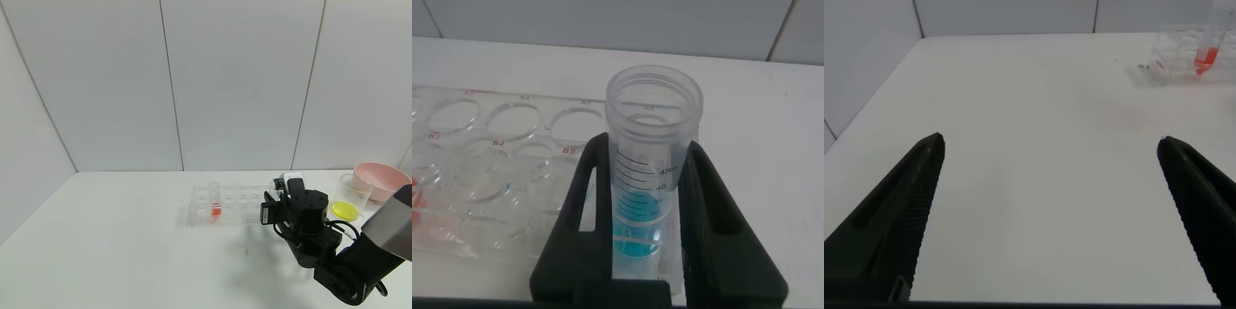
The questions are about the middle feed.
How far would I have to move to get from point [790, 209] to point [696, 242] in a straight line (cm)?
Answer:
14.5 centimeters
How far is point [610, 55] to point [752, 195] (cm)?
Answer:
21.3 centimeters
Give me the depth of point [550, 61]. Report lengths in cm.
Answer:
31.1 centimeters
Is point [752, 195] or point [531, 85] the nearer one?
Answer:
point [752, 195]
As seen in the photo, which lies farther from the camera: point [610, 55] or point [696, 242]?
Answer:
point [610, 55]
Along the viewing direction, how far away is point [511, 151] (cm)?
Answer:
21.9 centimeters
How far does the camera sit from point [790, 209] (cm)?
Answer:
19.2 centimeters
